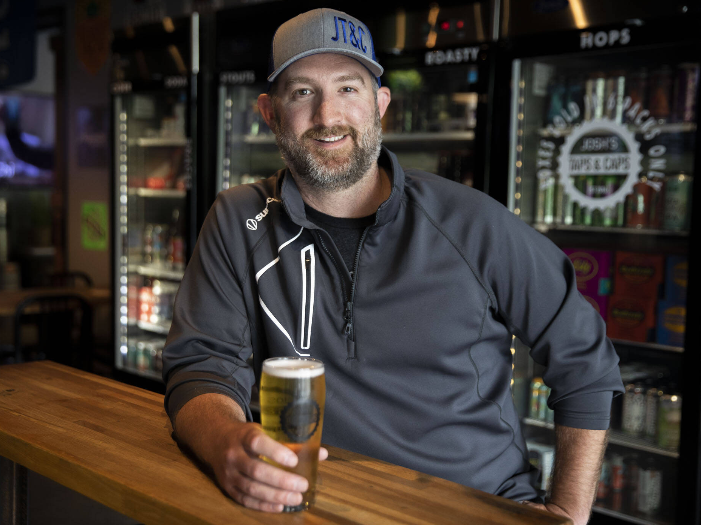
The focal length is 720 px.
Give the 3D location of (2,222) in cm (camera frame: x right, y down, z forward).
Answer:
(-404, -47, 832)

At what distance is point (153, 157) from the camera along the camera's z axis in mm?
4983

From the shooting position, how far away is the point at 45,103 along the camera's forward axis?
8791mm

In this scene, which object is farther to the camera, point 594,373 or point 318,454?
point 594,373

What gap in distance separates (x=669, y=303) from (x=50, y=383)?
7.37 feet

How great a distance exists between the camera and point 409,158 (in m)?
3.78

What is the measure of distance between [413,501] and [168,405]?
59 centimetres

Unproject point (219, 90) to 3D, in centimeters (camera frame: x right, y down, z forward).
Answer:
(-75, -98, 408)

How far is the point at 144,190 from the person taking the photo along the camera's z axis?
490 cm

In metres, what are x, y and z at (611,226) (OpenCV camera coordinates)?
(1.07, -0.15, 2.95)

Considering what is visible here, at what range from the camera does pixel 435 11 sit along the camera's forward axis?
3098 millimetres

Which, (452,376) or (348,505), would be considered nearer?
(348,505)

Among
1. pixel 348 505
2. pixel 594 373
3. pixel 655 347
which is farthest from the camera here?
pixel 655 347

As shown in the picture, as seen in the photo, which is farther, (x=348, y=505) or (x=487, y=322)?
(x=487, y=322)

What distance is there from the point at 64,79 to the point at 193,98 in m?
3.17

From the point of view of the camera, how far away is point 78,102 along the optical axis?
6584mm

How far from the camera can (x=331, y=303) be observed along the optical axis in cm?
160

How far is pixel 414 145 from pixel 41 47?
677cm

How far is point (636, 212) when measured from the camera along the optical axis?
2883 mm

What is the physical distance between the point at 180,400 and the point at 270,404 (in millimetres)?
405

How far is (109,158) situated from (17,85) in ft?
3.26

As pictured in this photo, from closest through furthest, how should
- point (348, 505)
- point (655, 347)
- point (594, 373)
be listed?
point (348, 505)
point (594, 373)
point (655, 347)

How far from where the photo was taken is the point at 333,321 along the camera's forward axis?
1.59 meters
